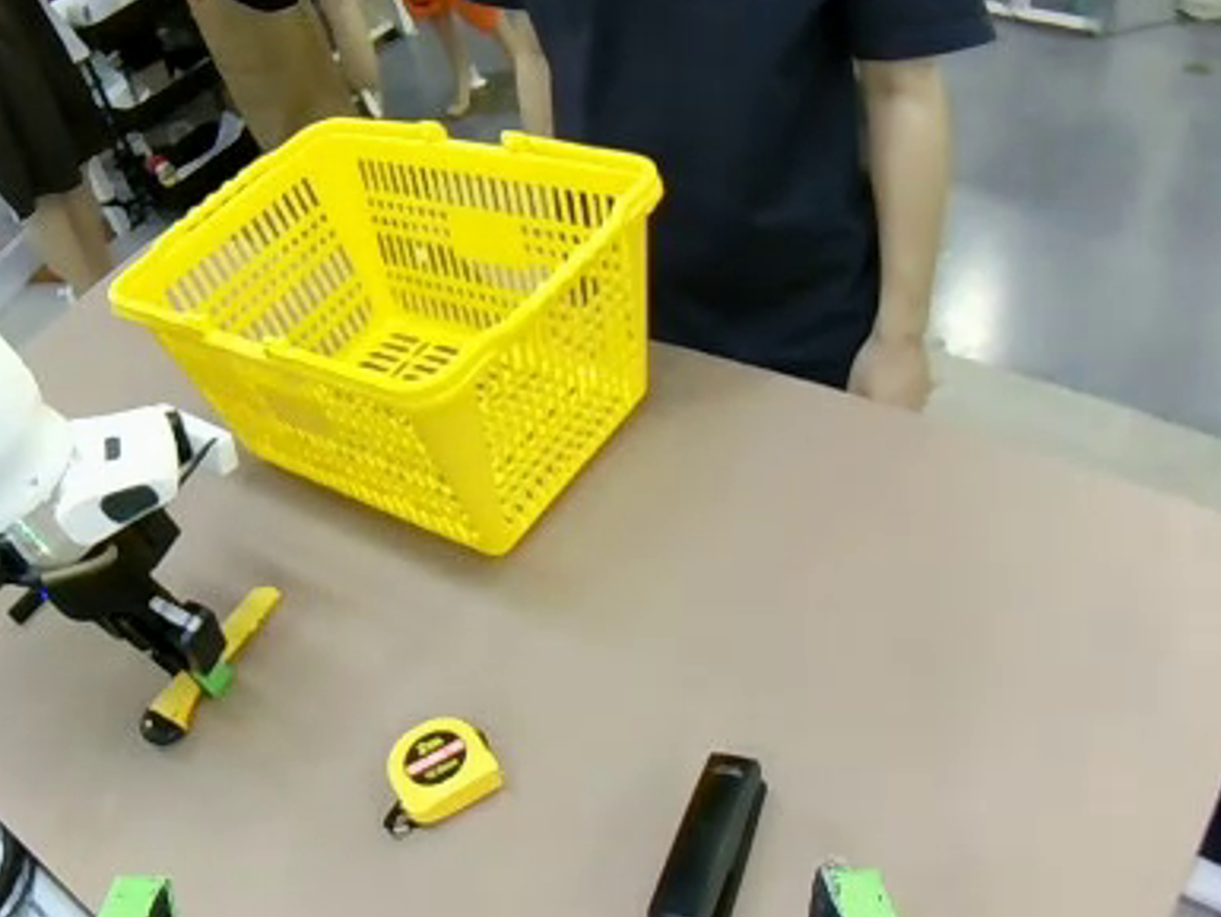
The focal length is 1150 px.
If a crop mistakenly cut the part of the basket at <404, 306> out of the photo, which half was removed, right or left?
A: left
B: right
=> A
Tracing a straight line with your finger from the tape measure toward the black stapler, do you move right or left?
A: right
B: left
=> A
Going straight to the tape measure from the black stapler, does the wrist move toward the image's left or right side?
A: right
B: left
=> B
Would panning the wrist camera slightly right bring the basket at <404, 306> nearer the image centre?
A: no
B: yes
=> A
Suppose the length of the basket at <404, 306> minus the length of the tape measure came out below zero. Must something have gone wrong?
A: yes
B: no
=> A
